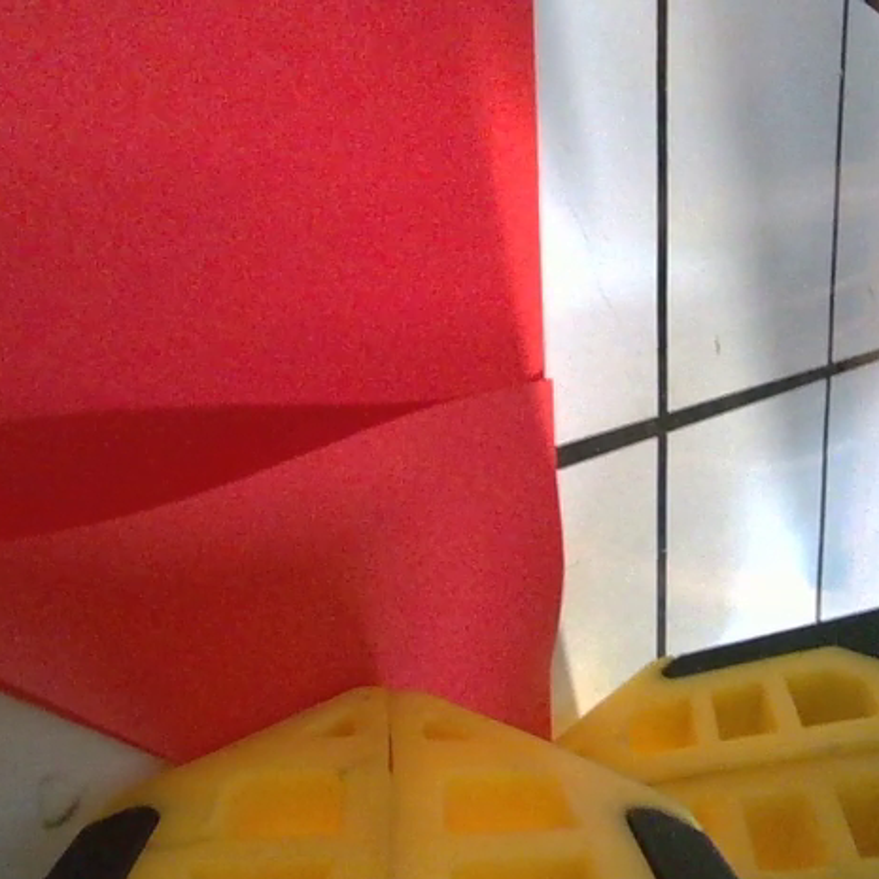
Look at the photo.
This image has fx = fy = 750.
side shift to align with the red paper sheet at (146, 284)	2.2 centimetres left
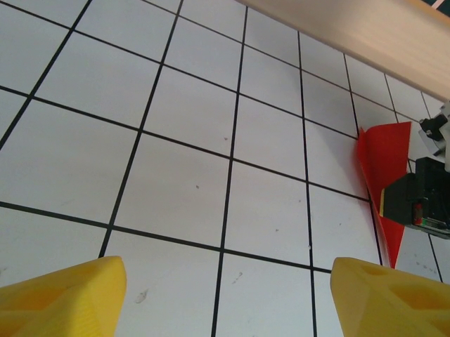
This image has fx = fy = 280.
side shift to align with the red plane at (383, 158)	21.5 centimetres right
